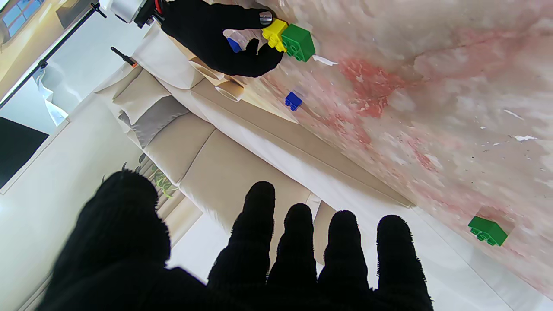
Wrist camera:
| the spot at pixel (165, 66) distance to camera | 36.2 inches |
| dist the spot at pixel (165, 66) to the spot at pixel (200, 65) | 7.0 inches |
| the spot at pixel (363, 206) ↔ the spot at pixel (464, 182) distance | 10.2 inches |
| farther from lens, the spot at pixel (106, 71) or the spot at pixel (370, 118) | the spot at pixel (106, 71) |
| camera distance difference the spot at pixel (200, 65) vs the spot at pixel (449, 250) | 14.8 inches |
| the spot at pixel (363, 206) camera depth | 21.4 inches |
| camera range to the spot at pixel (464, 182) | 11.8 inches |
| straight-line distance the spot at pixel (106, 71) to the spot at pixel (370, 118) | 101.4 inches |
